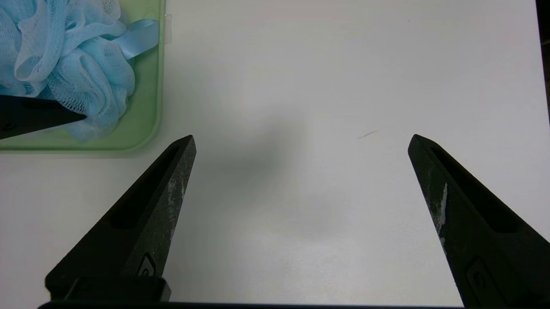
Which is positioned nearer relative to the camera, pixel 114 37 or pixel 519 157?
pixel 114 37

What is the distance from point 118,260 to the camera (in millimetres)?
60

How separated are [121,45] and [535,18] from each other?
436 millimetres

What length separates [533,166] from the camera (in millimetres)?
287

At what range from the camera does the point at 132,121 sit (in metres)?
0.262

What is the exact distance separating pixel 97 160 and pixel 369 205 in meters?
0.257

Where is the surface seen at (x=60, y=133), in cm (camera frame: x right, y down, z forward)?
(-19.6, -1.9, 25.5)

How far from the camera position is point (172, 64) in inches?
10.74

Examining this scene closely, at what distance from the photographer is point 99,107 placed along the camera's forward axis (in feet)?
0.758

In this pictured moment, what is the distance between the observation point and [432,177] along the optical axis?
0.095 meters

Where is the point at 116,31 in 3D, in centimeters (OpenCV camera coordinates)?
(-13.4, -10.4, 23.6)

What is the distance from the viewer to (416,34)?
297mm

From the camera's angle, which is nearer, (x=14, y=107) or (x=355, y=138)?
(x=14, y=107)

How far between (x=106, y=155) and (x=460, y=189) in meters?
0.274

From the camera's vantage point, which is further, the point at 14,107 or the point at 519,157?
the point at 519,157

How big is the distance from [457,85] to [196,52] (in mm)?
272

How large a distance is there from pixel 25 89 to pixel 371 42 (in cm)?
29.9

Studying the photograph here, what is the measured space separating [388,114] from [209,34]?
0.648ft

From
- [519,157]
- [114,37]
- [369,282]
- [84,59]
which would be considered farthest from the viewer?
[519,157]

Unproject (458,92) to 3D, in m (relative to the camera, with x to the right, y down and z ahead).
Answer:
(0.194, -0.065, 0.292)

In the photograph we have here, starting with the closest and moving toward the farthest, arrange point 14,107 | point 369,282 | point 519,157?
point 14,107 < point 369,282 < point 519,157

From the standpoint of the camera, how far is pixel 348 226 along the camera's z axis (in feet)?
0.868

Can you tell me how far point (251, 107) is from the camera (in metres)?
0.273
